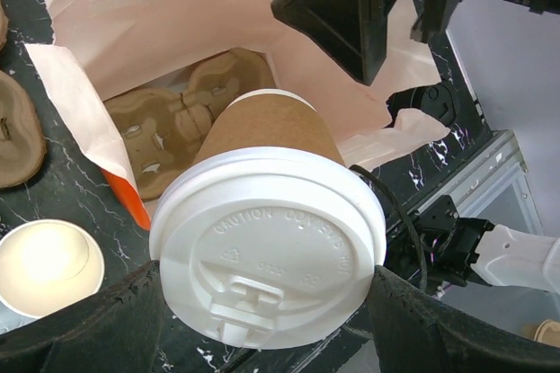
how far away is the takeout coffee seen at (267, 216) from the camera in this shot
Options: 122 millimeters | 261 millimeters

122 millimeters

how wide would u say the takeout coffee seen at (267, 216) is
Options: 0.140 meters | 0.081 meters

0.081 meters

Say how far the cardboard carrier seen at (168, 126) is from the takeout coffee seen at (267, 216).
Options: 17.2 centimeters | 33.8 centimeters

33.8 centimeters

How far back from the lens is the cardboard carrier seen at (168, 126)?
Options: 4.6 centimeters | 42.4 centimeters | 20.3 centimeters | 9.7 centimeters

42.4 centimeters

